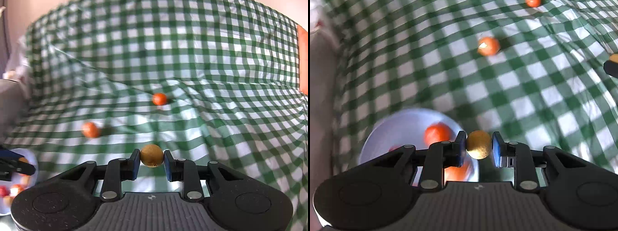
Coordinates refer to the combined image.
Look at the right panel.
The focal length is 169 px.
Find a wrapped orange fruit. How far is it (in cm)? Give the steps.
Location: (488, 46)
Edges: (478, 45), (500, 47)
Apparent span = √((500 - 478)² + (47 - 45)²) = 22 px
True span ≈ 4.2 cm
Depth = focal length · true span / apparent span = 169 · 4.2 / 22 = 32.3 cm
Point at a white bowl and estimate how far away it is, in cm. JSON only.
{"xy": [398, 124], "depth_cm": 25.1}
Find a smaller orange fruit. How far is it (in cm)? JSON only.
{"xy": [533, 1], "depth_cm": 37.5}
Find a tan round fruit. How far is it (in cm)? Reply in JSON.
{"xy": [478, 144], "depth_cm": 12.8}
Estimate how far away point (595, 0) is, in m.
0.416
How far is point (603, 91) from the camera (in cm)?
26.6
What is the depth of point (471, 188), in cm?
5.8
